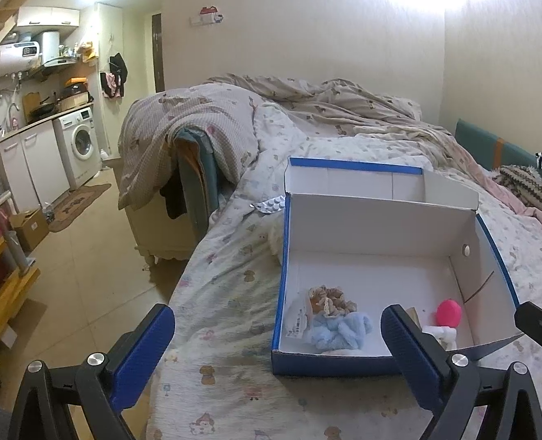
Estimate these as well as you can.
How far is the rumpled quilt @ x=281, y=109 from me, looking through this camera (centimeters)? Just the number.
118.3
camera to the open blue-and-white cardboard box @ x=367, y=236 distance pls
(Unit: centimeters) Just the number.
40.4
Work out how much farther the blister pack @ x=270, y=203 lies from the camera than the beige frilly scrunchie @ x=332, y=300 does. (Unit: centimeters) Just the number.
30.8
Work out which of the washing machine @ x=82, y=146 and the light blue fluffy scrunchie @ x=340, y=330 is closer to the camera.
light blue fluffy scrunchie
